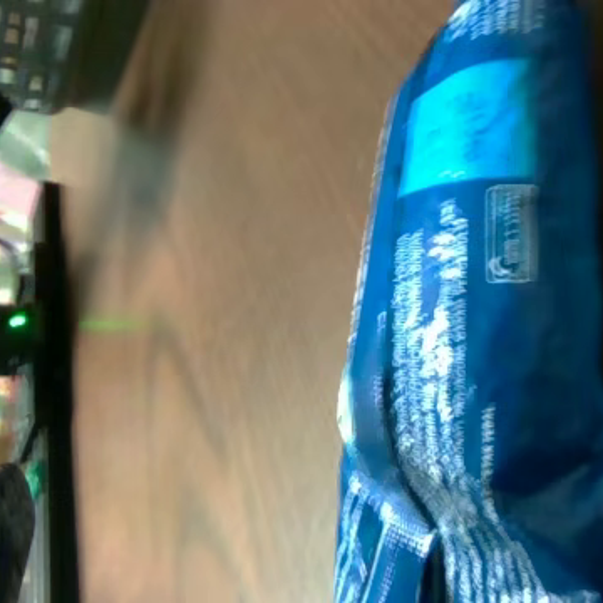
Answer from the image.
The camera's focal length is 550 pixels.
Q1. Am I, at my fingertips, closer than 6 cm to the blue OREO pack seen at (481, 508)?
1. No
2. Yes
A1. 2

